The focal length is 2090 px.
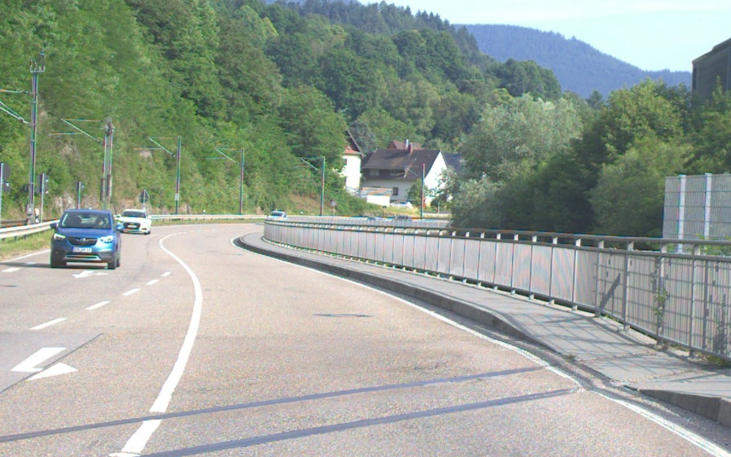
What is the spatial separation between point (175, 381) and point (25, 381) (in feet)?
4.36

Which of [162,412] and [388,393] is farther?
[388,393]

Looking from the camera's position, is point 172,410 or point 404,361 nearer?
point 172,410

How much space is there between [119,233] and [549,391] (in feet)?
126

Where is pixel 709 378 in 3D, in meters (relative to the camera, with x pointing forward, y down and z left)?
(20.27, 1.46, -3.36)

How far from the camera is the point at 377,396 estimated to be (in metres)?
17.6

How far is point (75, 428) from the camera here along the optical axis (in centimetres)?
1498

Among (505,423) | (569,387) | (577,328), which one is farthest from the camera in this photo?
(577,328)

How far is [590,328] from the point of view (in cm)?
2749

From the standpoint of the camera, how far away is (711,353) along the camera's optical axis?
24182mm

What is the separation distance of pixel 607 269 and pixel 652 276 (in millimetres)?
3582

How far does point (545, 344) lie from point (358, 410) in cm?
837

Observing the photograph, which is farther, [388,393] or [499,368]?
[499,368]

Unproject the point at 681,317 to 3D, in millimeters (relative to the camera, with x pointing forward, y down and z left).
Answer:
(26036, 1102, -3955)

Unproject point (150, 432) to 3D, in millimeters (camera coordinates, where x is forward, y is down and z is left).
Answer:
(14610, 1416, 1500)

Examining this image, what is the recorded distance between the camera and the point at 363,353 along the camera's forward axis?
2282 centimetres

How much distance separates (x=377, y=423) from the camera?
1583 centimetres

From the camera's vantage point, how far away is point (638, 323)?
2843 centimetres

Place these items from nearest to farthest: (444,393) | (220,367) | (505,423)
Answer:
(505,423) < (444,393) < (220,367)

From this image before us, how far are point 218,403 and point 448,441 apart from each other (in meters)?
3.11

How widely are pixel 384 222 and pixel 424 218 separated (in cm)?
952

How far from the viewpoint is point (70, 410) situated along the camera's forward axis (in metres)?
16.2

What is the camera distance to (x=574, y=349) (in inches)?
944
